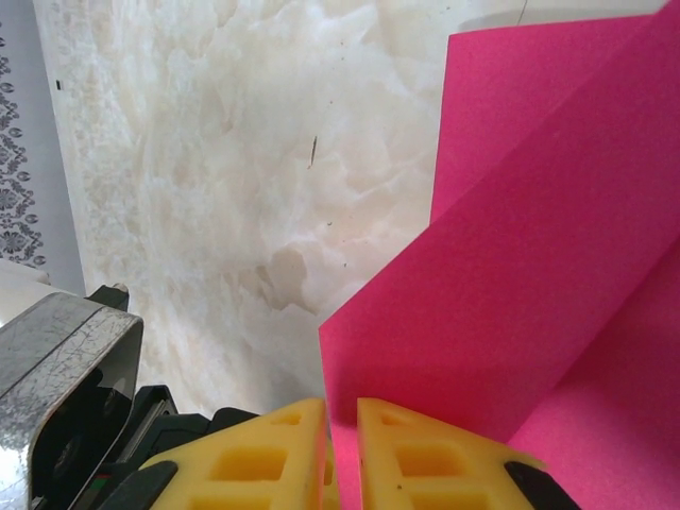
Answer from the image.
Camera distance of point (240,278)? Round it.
about 0.21 metres
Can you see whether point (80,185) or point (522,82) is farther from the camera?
point (80,185)
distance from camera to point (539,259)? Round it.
about 0.08 metres
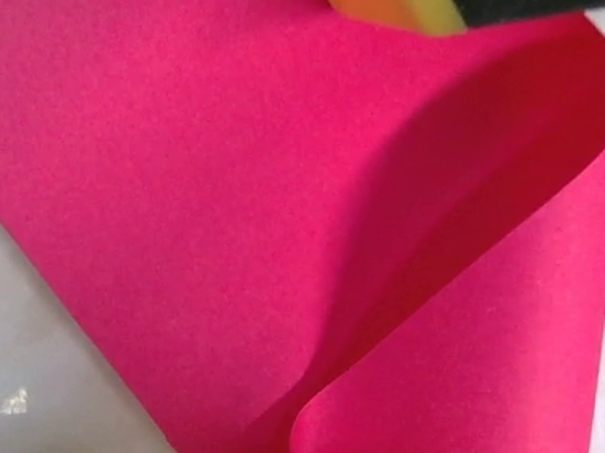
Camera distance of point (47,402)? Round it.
about 0.09 metres
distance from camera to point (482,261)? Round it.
about 0.10 metres
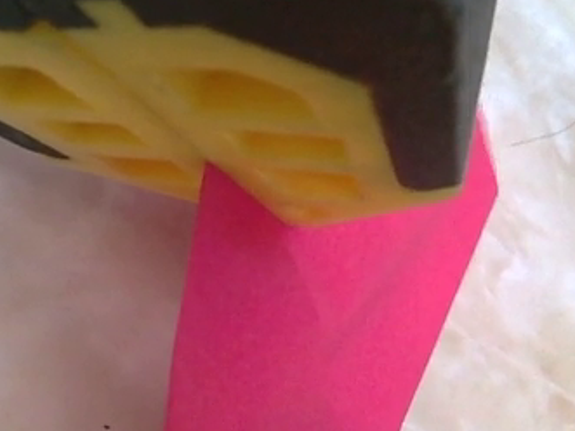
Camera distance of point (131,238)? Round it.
about 0.13 metres
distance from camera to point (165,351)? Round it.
about 0.12 metres
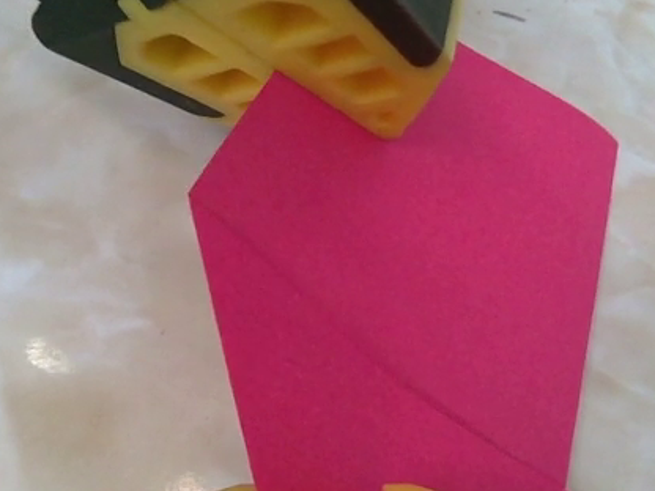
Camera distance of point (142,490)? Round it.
about 0.12 metres
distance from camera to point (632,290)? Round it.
about 0.15 metres
